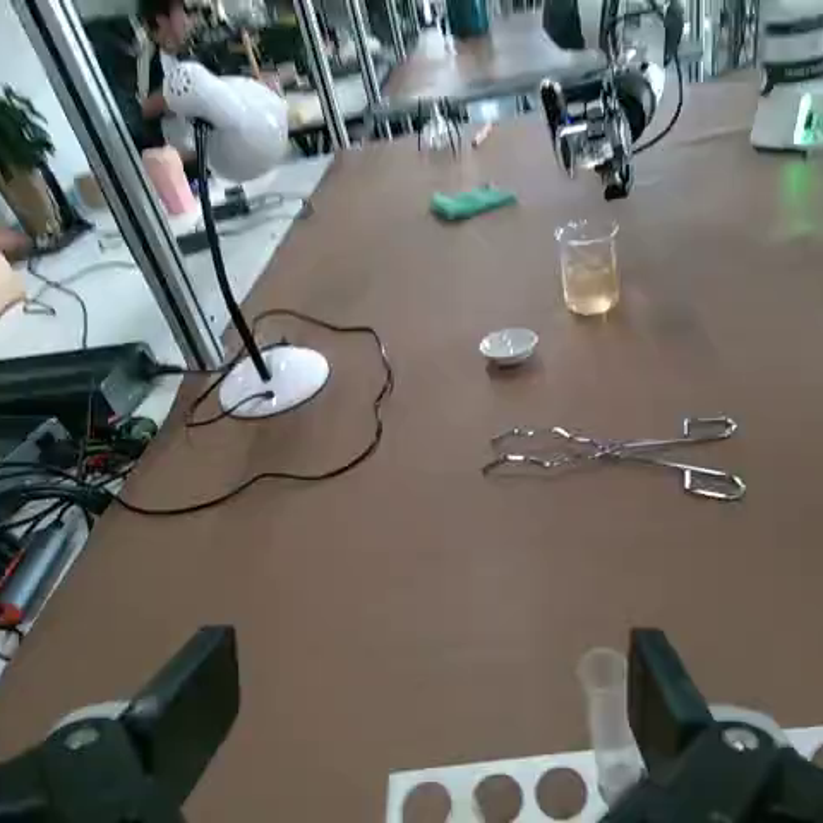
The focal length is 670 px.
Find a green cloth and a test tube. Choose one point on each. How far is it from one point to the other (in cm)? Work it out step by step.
Green cloth: at (465, 204), depth ≈ 124.3 cm
Test tube: at (602, 667), depth ≈ 44.1 cm
Difference in the image plane ≈ 57.7 cm
Depth difference = 124.3 - 44.1 = 80.2 cm
Straight-line distance = √(difference in the image plane² + depth difference²) = √(57.7² + 80.2²) = 98.8 cm
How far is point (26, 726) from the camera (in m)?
0.484
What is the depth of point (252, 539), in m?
0.608
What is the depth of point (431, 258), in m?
1.086
